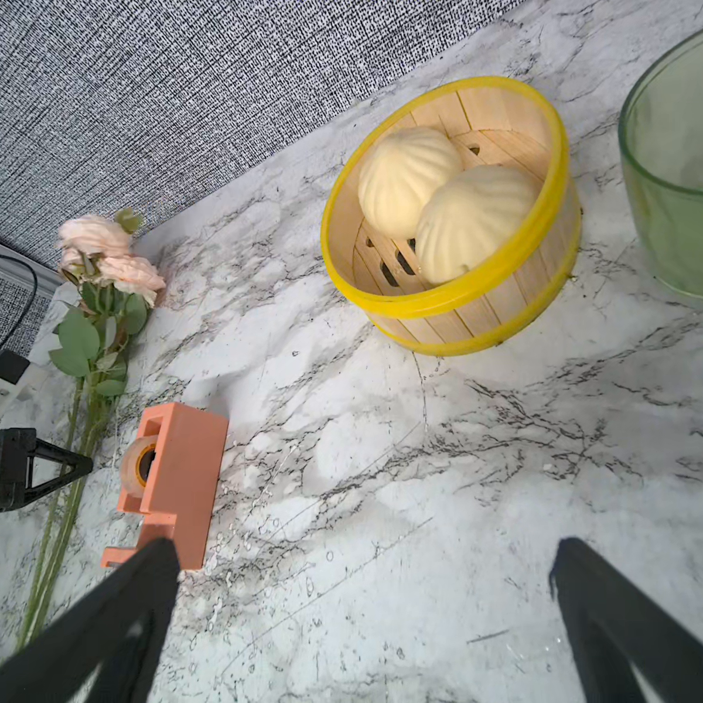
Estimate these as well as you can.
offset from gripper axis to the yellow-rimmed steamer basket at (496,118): right by 87 mm, up by 96 mm
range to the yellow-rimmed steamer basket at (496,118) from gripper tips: 282 mm
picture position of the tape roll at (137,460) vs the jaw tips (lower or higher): higher
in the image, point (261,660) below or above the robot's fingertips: below
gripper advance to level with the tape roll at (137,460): 170 mm
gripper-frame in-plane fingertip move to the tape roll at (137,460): left by 181 mm, down by 124 mm
